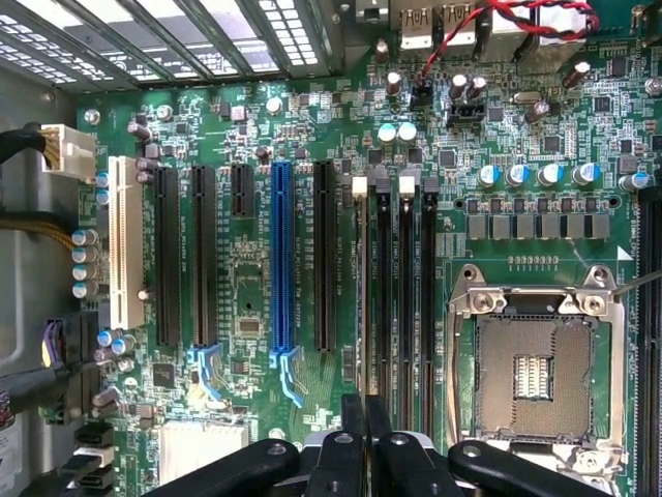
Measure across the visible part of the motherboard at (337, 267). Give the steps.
Actual size ≈ 26.3 cm
Edge pixels: (99, 267), (637, 267)
Apparent size = 637 − 99 = 538 px
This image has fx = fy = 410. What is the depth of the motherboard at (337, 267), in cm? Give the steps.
Distance from the camera = focal length × actual size ÷ apparent size = 410 × 26.3 ÷ 538 = 20.0 cm
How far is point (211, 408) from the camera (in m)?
0.211
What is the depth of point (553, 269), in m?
0.184
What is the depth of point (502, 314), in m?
0.186
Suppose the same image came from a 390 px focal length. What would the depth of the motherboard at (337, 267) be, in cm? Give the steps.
Distance from the camera = focal length × actual size ÷ apparent size = 390 × 26.3 ÷ 538 = 19.1 cm
